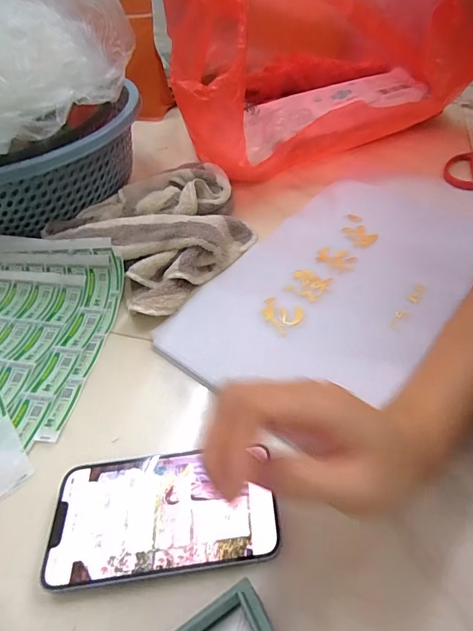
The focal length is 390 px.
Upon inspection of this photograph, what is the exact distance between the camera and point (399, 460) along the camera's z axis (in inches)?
8.09

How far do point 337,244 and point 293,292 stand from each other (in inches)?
3.39

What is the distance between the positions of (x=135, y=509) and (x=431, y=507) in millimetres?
196

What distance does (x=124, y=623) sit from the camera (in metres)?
0.252

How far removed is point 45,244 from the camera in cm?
42.7

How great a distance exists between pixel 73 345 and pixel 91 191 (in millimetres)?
197

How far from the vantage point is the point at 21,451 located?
320mm

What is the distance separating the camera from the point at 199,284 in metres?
0.419

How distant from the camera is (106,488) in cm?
28.9

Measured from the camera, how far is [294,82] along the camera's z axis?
699mm

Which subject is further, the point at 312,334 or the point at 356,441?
the point at 312,334

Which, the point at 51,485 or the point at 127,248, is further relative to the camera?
the point at 127,248

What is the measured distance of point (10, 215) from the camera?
1.451 feet

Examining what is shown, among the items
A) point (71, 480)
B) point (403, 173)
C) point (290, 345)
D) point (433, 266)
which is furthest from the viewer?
point (403, 173)

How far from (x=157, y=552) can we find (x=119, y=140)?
0.426 meters

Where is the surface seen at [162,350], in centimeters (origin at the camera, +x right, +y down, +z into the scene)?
(-6.5, 2.9, 36.3)

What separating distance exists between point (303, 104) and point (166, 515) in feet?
2.014

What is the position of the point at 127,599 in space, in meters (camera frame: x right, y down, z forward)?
(-0.064, 0.168, 0.259)

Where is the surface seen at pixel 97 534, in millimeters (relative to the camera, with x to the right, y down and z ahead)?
(-86, 136, 272)

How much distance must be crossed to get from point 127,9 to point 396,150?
51.5 cm

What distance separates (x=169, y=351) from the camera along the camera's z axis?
0.359 metres

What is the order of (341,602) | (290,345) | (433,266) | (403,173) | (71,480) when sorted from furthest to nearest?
1. (403,173)
2. (433,266)
3. (290,345)
4. (71,480)
5. (341,602)

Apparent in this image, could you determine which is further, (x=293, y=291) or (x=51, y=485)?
(x=293, y=291)
